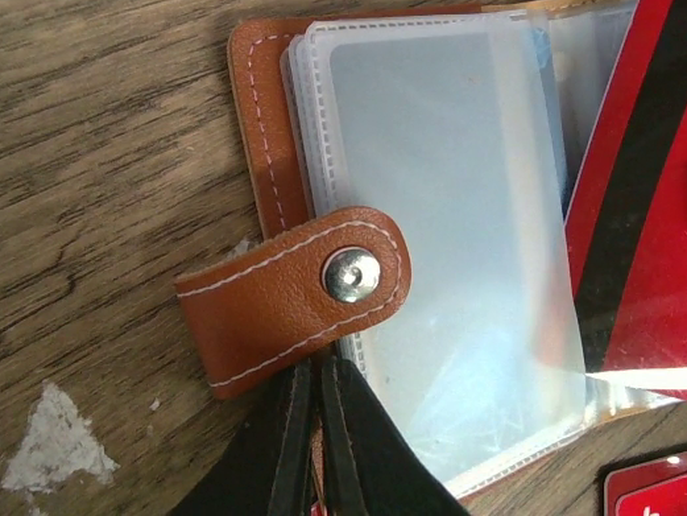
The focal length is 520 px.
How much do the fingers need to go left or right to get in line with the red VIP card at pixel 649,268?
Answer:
7.2 cm to the right
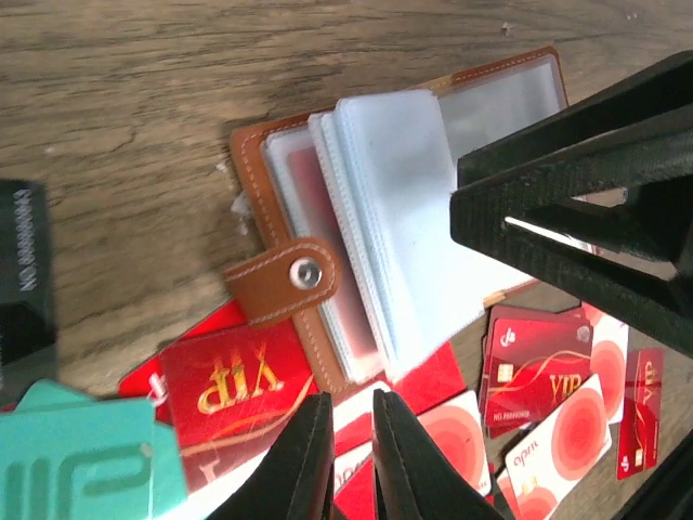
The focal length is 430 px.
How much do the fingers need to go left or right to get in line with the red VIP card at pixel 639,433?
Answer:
19.9 cm to the right
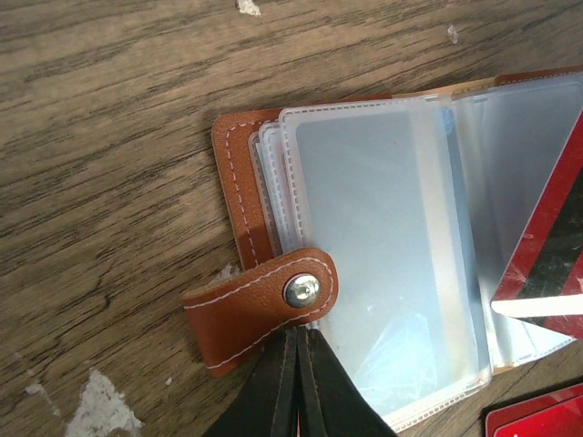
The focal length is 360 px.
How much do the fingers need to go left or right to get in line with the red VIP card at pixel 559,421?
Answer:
10.6 cm to the right
